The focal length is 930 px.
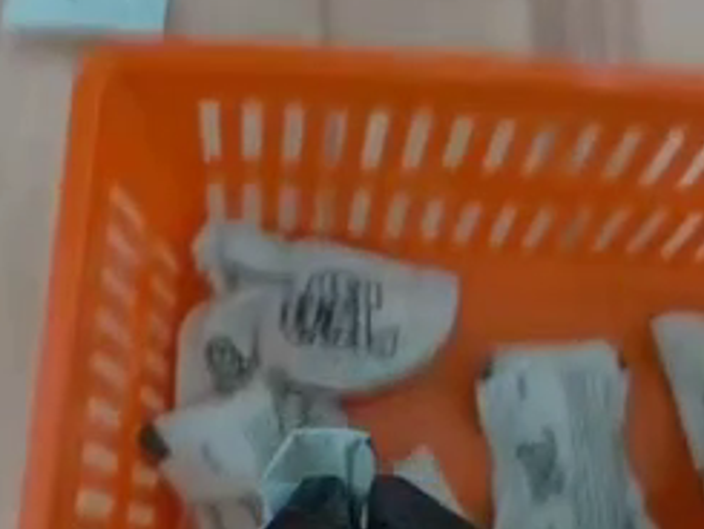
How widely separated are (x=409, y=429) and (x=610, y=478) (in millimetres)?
38

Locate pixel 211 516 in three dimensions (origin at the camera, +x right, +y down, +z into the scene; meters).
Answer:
(-0.025, 0.044, 0.158)

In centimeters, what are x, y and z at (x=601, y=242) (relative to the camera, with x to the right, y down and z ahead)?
(4.8, -0.4, 19.0)

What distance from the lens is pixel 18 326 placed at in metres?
0.186

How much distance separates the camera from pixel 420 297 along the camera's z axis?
186 millimetres

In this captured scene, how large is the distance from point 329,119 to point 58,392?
0.065 m

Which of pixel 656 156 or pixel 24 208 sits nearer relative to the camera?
pixel 656 156

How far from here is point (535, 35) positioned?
219 millimetres

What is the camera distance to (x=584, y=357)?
187mm

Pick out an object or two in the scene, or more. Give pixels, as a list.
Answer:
- sachet (311,455)

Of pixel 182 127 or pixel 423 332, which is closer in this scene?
pixel 182 127

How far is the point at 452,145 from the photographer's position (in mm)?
164

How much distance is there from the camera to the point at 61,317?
0.425 ft

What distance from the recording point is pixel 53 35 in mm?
208

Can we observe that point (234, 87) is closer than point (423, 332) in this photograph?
Yes

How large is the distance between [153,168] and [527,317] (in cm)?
8.2

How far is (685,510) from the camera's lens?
0.183 m
